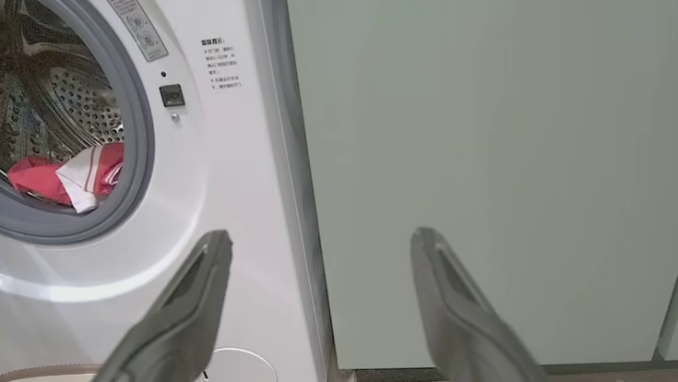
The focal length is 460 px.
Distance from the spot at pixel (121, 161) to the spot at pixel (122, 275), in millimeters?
The distance is about 163mm.
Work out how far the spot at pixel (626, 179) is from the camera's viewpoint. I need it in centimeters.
Close to 49.6cm.
